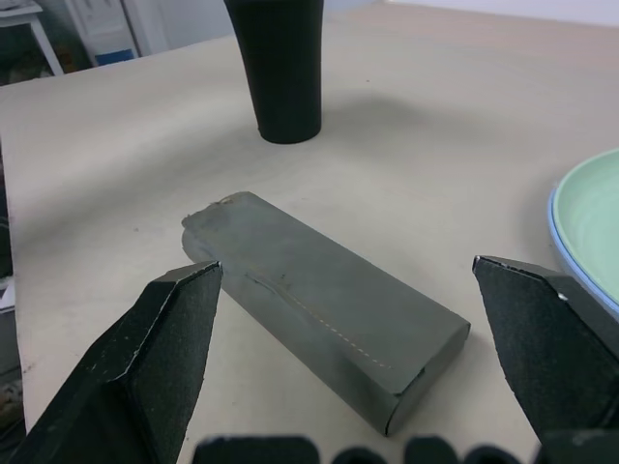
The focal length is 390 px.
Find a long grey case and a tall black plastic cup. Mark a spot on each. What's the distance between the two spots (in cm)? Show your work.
Long grey case: pixel (324, 310), depth ≈ 15.4 cm
Tall black plastic cup: pixel (281, 63), depth ≈ 27.8 cm
Offset in the image plane ≈ 15.6 cm
Depth offset = 27.8 - 15.4 = 12.4 cm
Straight-line distance = sqrt(offset in the image plane^2 + depth offset^2) = sqrt(15.6^2 + 12.4^2) = 19.9 cm
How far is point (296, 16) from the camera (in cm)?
25.8
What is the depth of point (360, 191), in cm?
26.7
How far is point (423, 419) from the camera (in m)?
0.147
